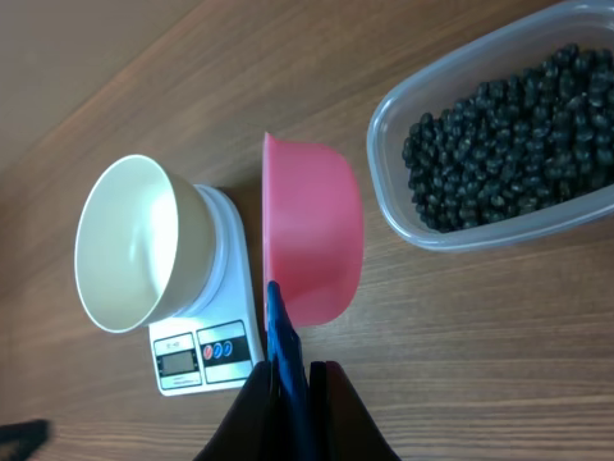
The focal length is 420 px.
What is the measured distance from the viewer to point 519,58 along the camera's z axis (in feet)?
0.834

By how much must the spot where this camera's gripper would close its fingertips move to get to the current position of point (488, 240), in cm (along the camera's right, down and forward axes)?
(10.5, -2.9, 14.4)

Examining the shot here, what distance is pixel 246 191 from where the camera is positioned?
446 mm

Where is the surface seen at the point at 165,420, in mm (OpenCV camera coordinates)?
(-162, 218, 471)

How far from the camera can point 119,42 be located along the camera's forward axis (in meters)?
0.582

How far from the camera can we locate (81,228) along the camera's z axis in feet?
1.417

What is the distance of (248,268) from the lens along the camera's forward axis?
0.414 meters

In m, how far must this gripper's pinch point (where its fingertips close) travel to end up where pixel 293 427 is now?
0.021

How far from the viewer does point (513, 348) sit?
0.284 m

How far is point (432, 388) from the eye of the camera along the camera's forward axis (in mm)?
311

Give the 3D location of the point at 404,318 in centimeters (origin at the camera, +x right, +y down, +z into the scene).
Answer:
(7.8, 7.0, 33.0)

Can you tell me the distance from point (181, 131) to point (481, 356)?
1.396 ft

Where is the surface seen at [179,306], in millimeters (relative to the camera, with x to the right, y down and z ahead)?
(-116, 69, 377)

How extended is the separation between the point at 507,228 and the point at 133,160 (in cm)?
32.8

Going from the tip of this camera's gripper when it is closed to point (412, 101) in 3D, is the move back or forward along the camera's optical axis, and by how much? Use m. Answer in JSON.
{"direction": "forward", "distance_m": 0.190}

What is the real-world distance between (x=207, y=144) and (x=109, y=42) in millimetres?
245

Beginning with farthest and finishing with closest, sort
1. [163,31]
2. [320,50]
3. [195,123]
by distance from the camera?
1. [163,31]
2. [195,123]
3. [320,50]

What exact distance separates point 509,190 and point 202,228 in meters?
0.251

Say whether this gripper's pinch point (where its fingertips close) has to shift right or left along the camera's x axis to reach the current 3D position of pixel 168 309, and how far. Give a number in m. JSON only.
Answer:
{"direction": "left", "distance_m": 0.121}

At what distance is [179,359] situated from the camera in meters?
0.442

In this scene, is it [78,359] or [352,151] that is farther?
[78,359]

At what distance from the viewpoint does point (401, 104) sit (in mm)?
283

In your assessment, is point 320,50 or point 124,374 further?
point 124,374

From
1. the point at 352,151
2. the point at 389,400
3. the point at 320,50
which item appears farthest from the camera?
the point at 320,50

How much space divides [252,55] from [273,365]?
44.8 cm

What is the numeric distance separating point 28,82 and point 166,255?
1.356 feet

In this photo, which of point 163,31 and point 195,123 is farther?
point 163,31
